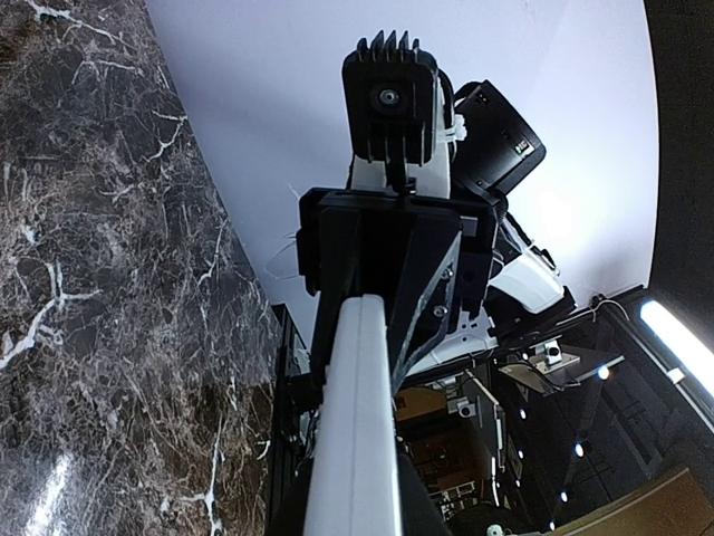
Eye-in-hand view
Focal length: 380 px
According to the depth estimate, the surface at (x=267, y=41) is 52.7 centimeters from the camera.
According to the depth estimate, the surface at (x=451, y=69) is 57.6 centimeters from the camera.
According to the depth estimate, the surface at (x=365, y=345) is 10.6 centimeters from the camera.
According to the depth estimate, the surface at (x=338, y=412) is 8.0 centimeters from the camera.
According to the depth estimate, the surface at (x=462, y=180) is 23.9 centimeters from the camera.
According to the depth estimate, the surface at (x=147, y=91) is 39.8 centimeters from the camera.
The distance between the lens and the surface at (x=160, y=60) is 44.6 centimeters.
